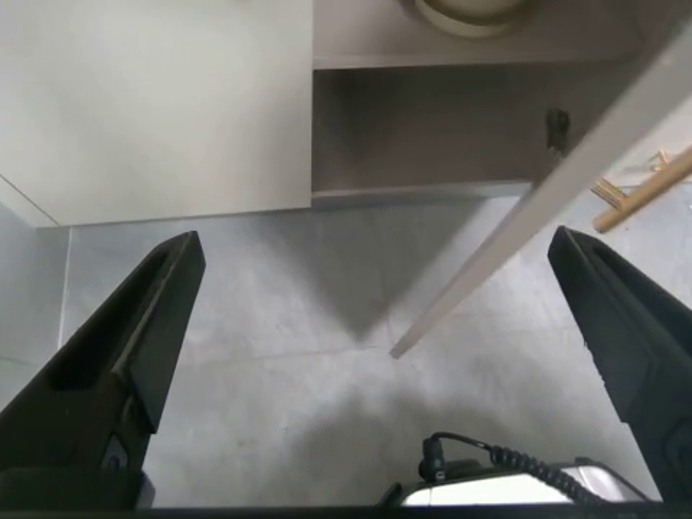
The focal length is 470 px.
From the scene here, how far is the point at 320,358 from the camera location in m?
0.84

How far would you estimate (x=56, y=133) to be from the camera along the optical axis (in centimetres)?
55.3

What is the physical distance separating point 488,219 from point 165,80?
681 mm

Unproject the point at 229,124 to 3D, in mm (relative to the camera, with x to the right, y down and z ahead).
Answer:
(-143, -167, 577)

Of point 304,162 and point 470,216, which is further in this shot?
point 470,216

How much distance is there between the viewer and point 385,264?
2.993ft

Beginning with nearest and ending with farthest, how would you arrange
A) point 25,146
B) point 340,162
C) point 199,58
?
point 199,58 → point 25,146 → point 340,162

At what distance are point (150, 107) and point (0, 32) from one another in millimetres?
148

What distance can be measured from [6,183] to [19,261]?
5.54 inches

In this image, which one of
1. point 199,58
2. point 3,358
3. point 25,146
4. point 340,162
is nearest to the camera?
point 199,58

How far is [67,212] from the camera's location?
727mm

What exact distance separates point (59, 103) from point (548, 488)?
27.61 inches

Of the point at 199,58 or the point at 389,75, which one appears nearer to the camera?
the point at 199,58

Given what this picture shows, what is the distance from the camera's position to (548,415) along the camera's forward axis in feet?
2.72

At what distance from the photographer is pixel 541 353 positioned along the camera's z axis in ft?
2.86

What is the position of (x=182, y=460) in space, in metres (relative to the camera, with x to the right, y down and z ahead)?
(-0.272, 0.334, 0.767)

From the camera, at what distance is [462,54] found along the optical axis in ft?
1.77

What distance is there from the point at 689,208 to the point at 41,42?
118.4 centimetres

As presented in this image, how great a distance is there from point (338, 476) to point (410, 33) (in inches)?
26.43

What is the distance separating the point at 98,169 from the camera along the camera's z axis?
63.0cm

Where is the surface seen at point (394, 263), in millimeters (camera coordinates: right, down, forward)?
(95, 6, 915)

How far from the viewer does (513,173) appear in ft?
2.81
